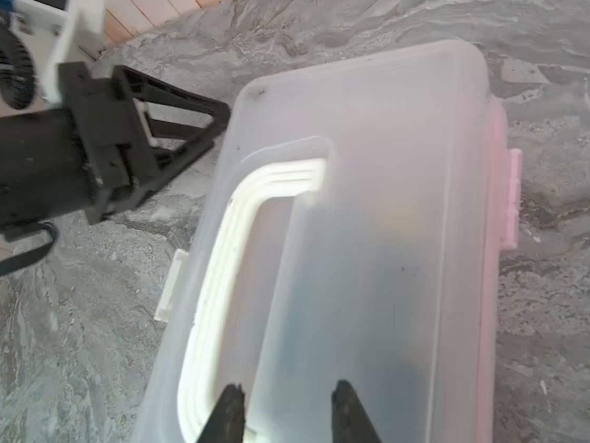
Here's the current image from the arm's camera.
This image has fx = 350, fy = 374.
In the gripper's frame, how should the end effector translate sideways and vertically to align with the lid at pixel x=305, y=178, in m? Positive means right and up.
+0.012, +0.022
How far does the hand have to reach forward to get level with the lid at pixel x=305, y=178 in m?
0.089
